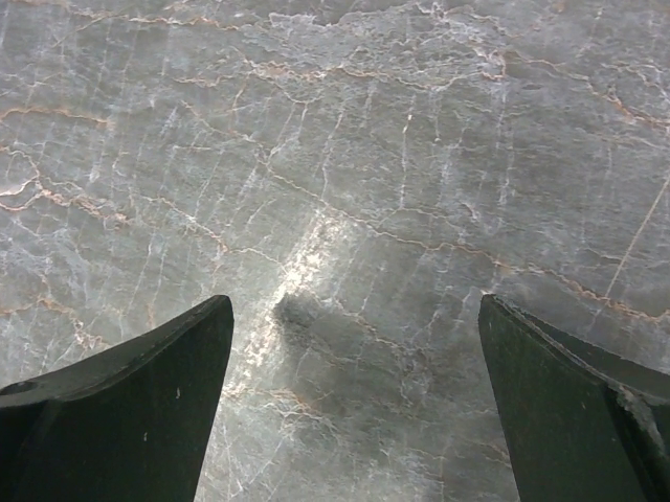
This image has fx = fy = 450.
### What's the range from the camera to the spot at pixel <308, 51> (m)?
Roughly 0.180 meters

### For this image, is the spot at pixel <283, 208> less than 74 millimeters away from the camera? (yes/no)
No

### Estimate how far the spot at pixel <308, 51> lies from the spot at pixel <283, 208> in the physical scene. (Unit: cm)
Roughly 6.3 centimeters

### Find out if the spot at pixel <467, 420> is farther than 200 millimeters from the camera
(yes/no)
No

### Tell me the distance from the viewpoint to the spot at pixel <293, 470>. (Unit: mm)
Roughly 166 millimeters

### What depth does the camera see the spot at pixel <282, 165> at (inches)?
Roughly 7.0 inches

